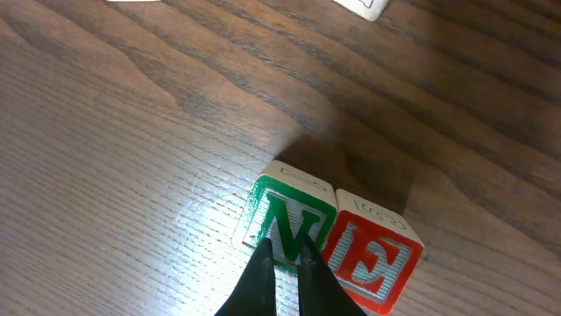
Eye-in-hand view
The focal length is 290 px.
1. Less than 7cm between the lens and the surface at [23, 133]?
No.
